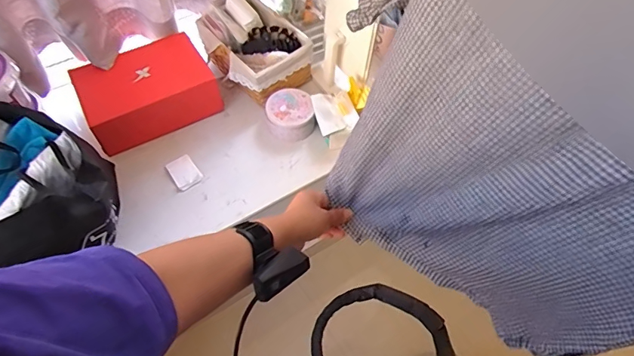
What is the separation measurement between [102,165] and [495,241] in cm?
97.6

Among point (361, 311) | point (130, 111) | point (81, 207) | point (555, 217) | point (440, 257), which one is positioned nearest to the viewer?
point (555, 217)

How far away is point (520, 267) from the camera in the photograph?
49.6 centimetres

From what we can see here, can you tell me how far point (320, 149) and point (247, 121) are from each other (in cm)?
21.4

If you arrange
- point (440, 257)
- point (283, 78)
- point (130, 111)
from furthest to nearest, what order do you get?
point (283, 78), point (130, 111), point (440, 257)

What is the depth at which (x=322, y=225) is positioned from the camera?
23.89 inches

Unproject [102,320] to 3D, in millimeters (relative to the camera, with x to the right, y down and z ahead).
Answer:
(-160, 106, 329)

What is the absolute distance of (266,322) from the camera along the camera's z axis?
1.864 meters

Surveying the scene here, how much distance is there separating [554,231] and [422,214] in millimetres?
150

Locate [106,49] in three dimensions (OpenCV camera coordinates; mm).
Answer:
(-578, -353, 1208)

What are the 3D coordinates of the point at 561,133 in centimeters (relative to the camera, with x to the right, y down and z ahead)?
(20.6, -3.7, 37.1)

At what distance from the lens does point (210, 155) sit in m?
1.175

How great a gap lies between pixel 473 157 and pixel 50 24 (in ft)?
3.734

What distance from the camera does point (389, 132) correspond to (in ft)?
1.745

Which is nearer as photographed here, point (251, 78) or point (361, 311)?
point (251, 78)

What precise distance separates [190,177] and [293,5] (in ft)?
1.847

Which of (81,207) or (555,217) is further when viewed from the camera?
(81,207)

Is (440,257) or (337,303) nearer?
(440,257)

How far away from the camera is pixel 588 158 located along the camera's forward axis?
1.206 ft

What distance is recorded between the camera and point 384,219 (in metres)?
0.605

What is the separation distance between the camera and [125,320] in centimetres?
34.6

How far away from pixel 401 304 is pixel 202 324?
2.445 feet

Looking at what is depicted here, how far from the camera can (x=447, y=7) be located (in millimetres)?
403
